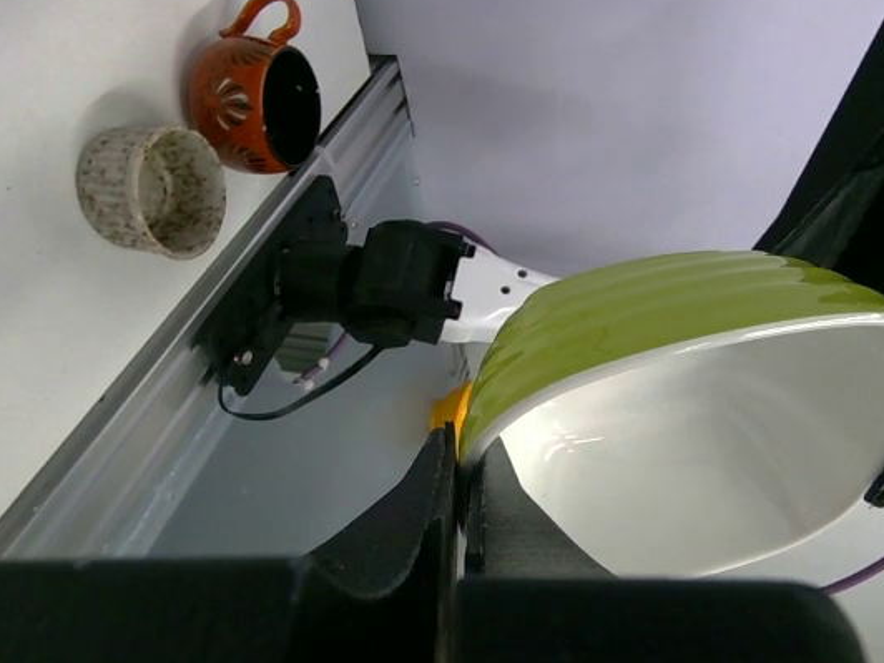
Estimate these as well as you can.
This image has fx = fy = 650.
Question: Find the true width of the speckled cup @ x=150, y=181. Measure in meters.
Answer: 0.076 m

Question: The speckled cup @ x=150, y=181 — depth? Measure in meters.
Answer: 0.375 m

